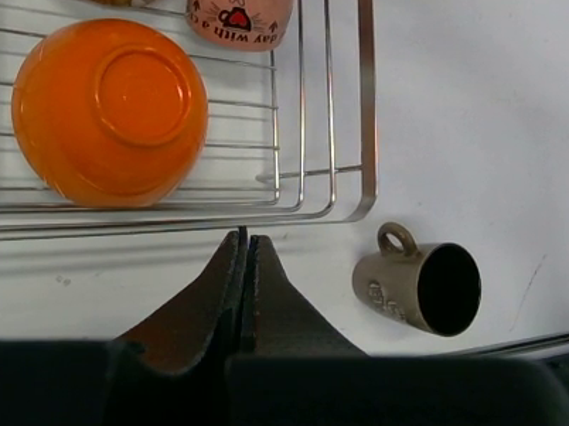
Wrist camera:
Is the orange bowl @ (109,106) narrow enough to go between the gripper's fingers at their full opening of 27cm?
yes

To get the orange bowl @ (109,106) to the horizontal middle of the wrist-camera image, which way does it need to be moved sideways?
right

